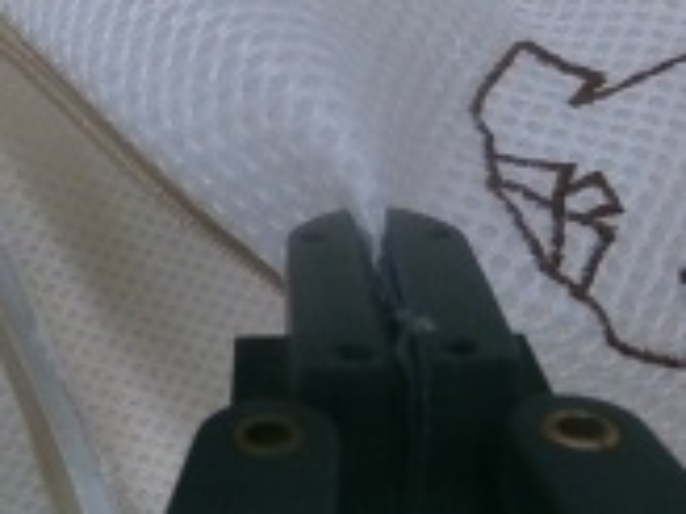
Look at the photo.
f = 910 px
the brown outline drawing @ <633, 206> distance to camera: 179mm.
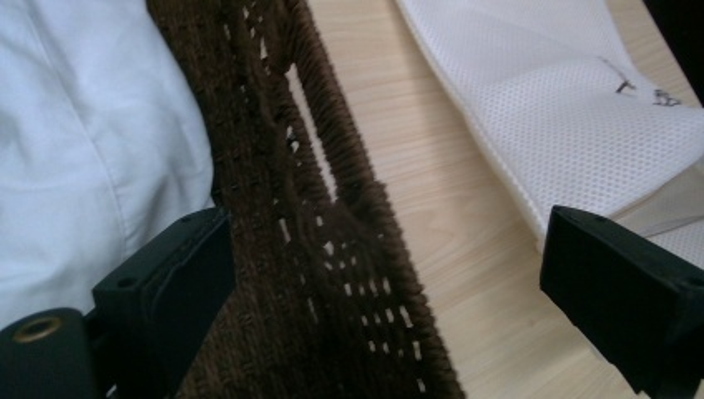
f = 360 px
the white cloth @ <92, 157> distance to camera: 150mm.
